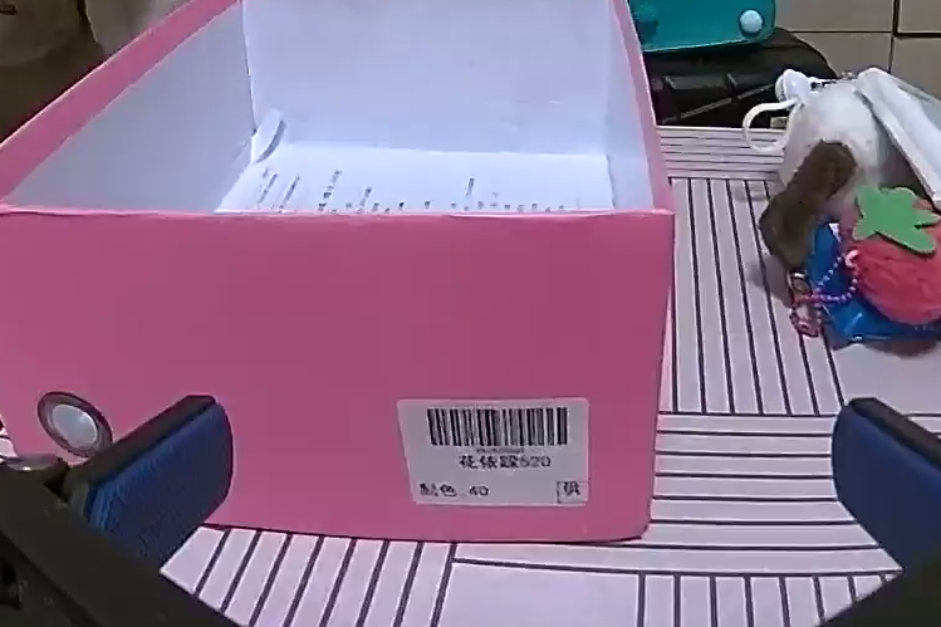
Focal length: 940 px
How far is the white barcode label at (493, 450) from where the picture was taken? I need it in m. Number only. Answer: 0.25
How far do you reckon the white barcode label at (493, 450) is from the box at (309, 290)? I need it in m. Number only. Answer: 0.07
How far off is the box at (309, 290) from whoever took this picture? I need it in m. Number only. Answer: 0.23
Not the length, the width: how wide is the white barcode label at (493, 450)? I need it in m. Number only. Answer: 0.05
